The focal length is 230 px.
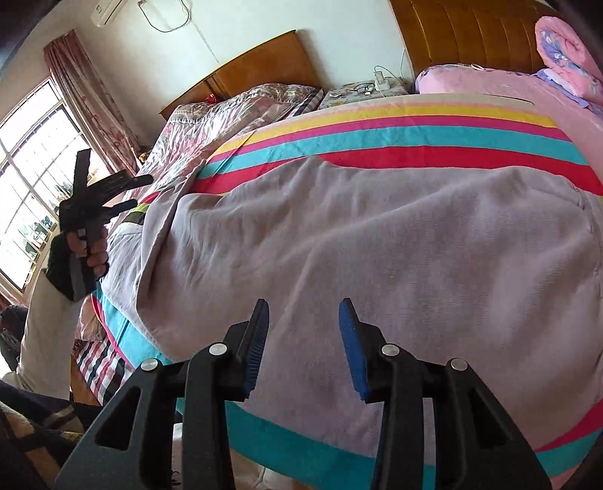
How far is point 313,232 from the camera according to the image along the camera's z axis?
0.225 metres

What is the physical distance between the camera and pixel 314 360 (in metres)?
0.155

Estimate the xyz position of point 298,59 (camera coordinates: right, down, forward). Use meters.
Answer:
(-0.037, -1.220, 1.125)

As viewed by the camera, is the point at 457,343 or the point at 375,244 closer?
the point at 457,343

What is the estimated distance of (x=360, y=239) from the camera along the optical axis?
0.597 feet

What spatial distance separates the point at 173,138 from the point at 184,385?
1906mm

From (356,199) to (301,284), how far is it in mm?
96

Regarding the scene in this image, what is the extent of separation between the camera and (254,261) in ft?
0.785

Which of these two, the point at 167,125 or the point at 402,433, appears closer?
the point at 402,433

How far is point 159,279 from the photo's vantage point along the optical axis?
30.1cm

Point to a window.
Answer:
(30, 170)

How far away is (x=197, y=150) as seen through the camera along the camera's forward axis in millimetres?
1303

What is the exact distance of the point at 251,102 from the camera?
116.8cm

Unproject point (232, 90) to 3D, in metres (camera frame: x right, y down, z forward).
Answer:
(-0.541, -1.203, 1.398)

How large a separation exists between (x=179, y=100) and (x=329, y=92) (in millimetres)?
1309

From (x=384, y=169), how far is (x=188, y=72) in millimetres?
2024

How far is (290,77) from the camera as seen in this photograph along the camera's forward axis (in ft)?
4.088

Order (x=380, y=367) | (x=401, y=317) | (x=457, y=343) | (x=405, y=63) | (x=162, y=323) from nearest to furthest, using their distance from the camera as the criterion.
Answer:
(x=380, y=367)
(x=457, y=343)
(x=401, y=317)
(x=162, y=323)
(x=405, y=63)
